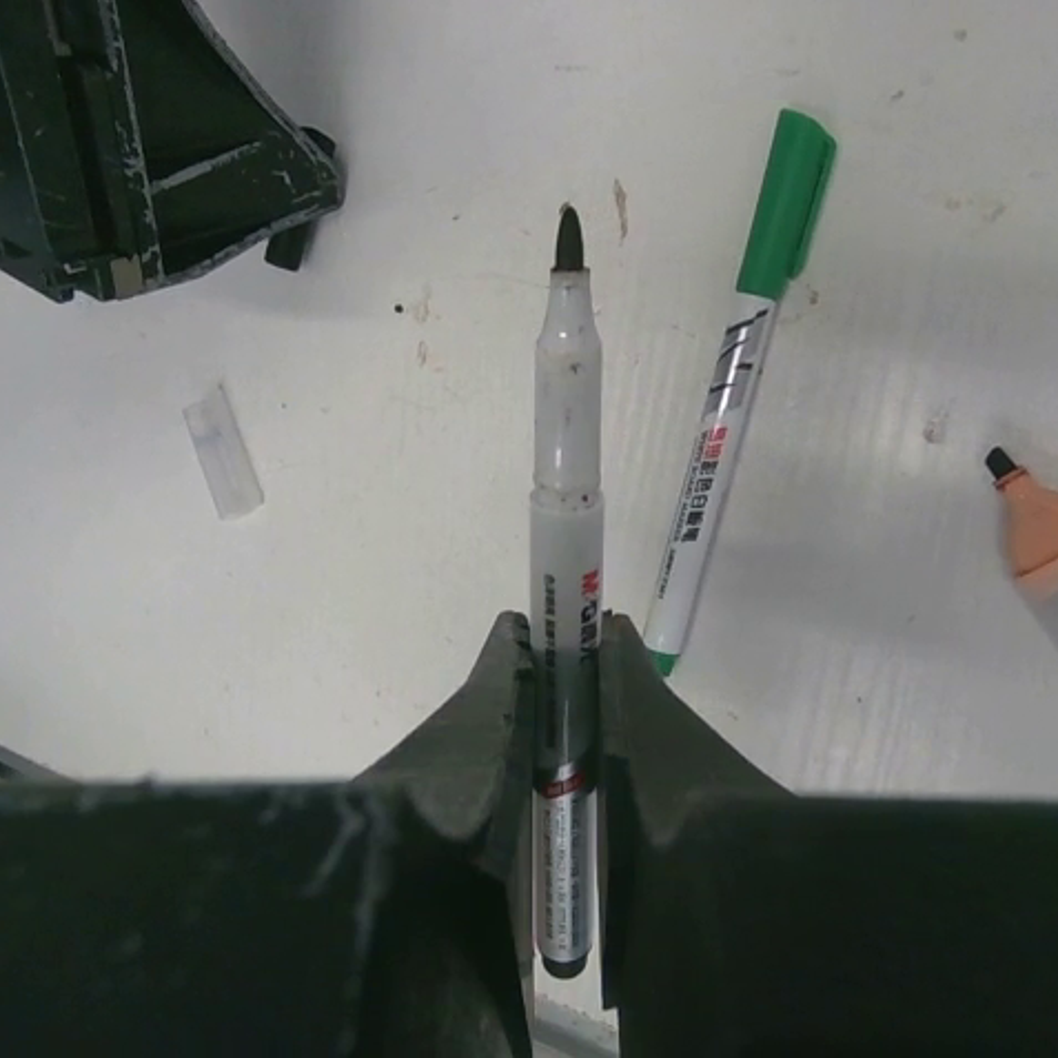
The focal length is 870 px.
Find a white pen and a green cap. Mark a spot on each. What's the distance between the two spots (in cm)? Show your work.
White pen: pixel (568, 515), depth ~ 11.0 cm
Green cap: pixel (801, 154), depth ~ 19.6 cm
Difference in the image plane ~ 9.9 cm
Depth difference = 19.6 - 11.0 = 8.6 cm
Straight-line distance = sqrt(difference in the image plane**2 + depth difference**2) = sqrt(9.9**2 + 8.6**2) = 13.1 cm
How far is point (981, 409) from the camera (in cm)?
19.5
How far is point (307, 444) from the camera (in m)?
0.281
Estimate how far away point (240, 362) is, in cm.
29.0
